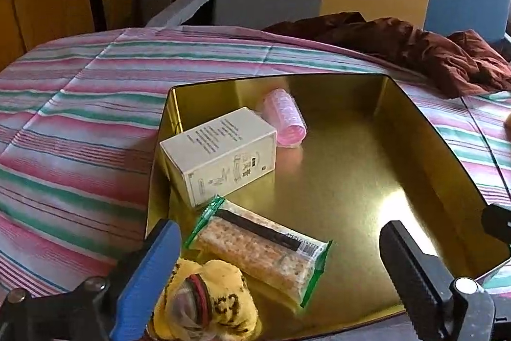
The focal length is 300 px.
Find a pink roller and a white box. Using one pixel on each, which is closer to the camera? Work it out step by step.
Pink roller: at (285, 117), depth ~ 32.4 cm
White box: at (221, 159), depth ~ 25.1 cm
Comparison: 25.1 < 32.4
Closer to the camera: white box
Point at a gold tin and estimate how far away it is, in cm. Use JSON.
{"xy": [441, 149], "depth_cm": 27.8}
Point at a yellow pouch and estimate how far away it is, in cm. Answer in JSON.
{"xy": [214, 307], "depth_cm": 15.2}
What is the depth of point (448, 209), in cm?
27.1
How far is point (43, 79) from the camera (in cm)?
44.1
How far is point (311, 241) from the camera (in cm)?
22.0
